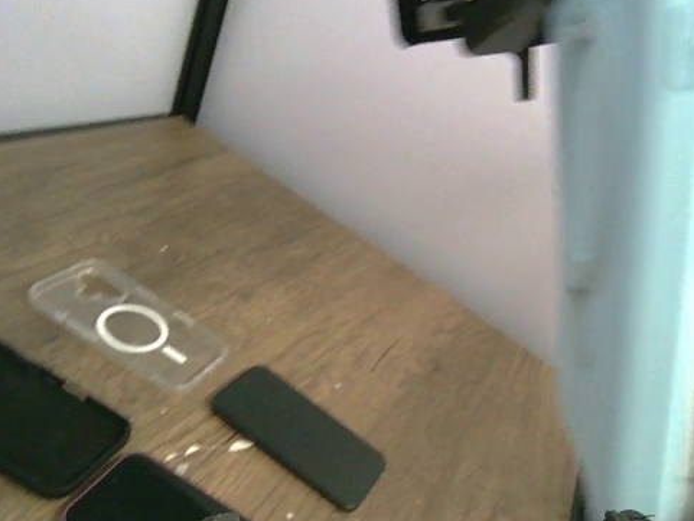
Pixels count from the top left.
(1) Facing the same way as the lens, would the black case at pixel <19, 419> be off to your right or left?
Solution: Left.
(2) If someone blew on the black case at pixel <19, 419> from the side facing the middle of the photo, which way would it drift in the image, right or left?
Solution: Left.
